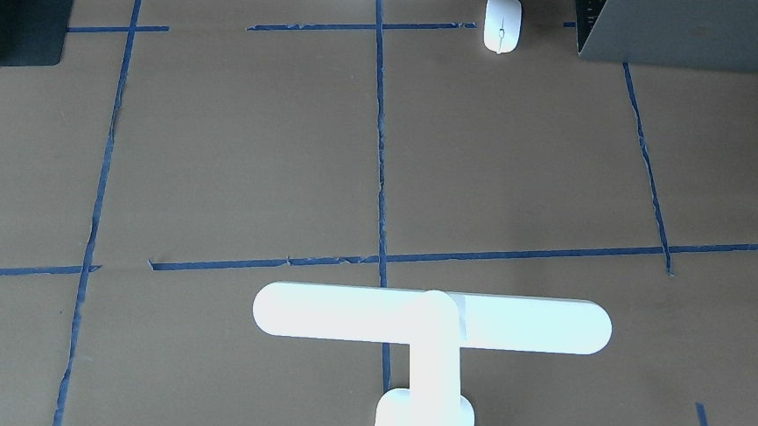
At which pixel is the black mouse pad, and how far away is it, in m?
(46, 6), 0.983 m
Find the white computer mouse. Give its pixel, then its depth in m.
(501, 33), 0.973 m
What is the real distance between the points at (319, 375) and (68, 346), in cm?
32.4
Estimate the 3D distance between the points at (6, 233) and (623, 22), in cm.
91.2
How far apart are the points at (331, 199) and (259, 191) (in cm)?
10.4
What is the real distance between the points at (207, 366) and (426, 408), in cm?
44.5
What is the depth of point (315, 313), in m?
0.465
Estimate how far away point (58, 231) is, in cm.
83.6
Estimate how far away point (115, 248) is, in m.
0.822
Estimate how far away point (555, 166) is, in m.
0.907
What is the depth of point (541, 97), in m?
0.958
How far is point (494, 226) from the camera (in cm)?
86.4
